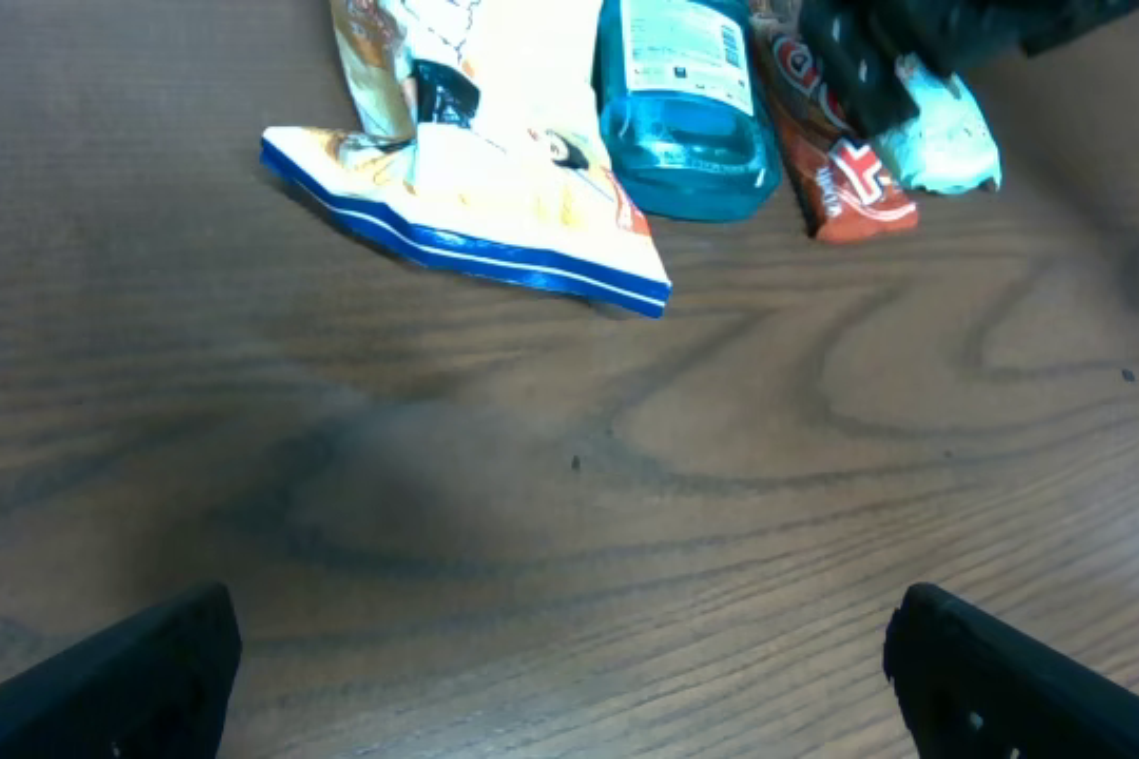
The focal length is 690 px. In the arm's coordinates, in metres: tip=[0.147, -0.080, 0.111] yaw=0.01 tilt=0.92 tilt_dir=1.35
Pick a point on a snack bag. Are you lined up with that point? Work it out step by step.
Snack bag: at (473, 182)
Where the gripper would land, going straight down: (435, 661)
Offset right in the picture ≈ -0.008 m (measured in the arm's xy plane; from this camera angle, the point appears right of the landing spot)
Offset up in the picture ≈ 0.127 m
Picture right, in the arm's axes = (cos(yaw), sin(yaw)) = (cos(0.01), sin(0.01)) = (1.000, 0.010)
Picture up, in the arm's axes = (-sin(yaw), cos(yaw)) = (-0.010, 1.000)
Move = offset right × picture right + offset up × picture up = -0.008 × (1.000, 0.010) + 0.127 × (-0.010, 1.000) = (-0.009, 0.127) m
Target = tip + move = (0.147, -0.080) + (-0.009, 0.127) = (0.138, 0.047) m
Distance to move = √((-0.009)² + 0.127²) = 0.127 m
Lined up (within 0.02 m)? 0.127 ≥ 0.02, so no
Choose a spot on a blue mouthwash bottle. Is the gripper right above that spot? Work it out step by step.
Blue mouthwash bottle: at (688, 135)
Where the gripper would land, going straight down: (435, 661)
Offset right in the picture ≈ 0.080 m
Offset up in the picture ≈ 0.195 m
Picture right, in the arm's axes = (cos(yaw), sin(yaw)) = (cos(0.01), sin(0.01)) = (1.000, 0.010)
Picture up, in the arm's axes = (-sin(yaw), cos(yaw)) = (-0.010, 1.000)
Move = offset right × picture right + offset up × picture up = 0.080 × (1.000, 0.010) + 0.195 × (-0.010, 1.000) = (0.078, 0.196) m
Target = tip + move = (0.147, -0.080) + (0.078, 0.196) = (0.225, 0.116) m
Distance to move = √(0.078² + 0.196²) = 0.211 m
Lined up (within 0.02 m)? 0.211 ≥ 0.02, so no
